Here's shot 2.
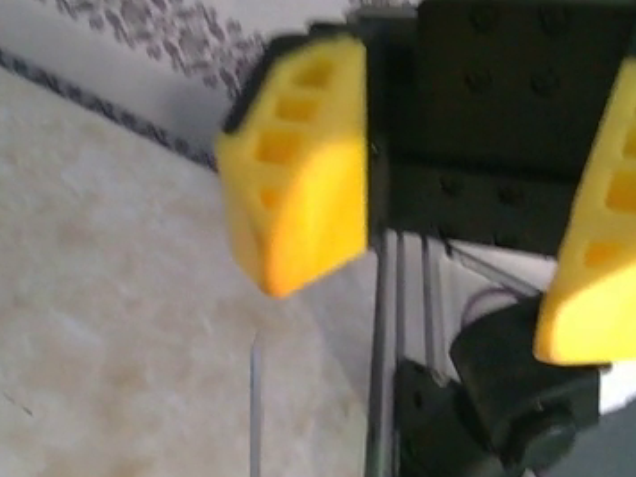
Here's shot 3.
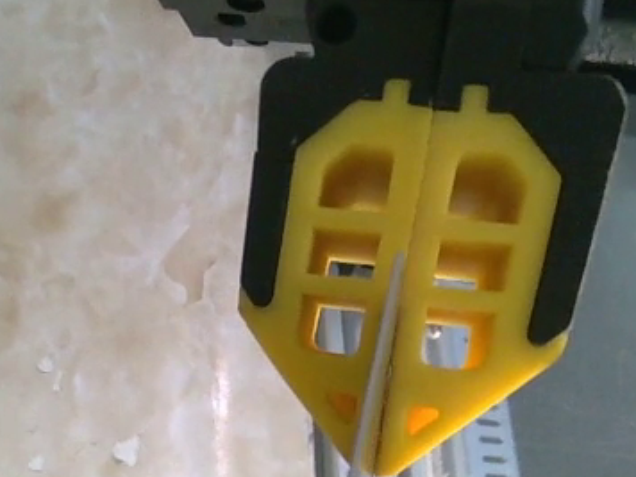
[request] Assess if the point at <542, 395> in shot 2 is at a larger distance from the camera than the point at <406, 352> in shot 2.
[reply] no
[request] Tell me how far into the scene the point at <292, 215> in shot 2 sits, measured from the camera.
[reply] 0.147 m
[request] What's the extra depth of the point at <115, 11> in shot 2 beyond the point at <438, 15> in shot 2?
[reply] 0.483 m
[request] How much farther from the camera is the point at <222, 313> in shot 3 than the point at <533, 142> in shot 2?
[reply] 0.196 m
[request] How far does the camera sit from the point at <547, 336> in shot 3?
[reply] 0.110 m
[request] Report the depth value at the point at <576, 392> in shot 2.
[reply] 0.396 m
